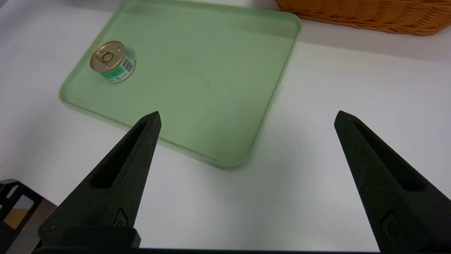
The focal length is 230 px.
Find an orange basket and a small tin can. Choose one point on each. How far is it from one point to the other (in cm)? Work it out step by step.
Orange basket: at (412, 17), depth ≈ 28.1 cm
Small tin can: at (111, 60), depth ≈ 38.1 cm
Gap across the image ≈ 42.5 cm
Depth gap = 38.1 - 28.1 = 10.0 cm
Distance = sqrt(gap across the image^2 + depth gap^2) = sqrt(42.5^2 + 10.0^2) = 43.7 cm
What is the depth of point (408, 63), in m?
0.30
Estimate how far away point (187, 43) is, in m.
0.40
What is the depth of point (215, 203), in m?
0.28
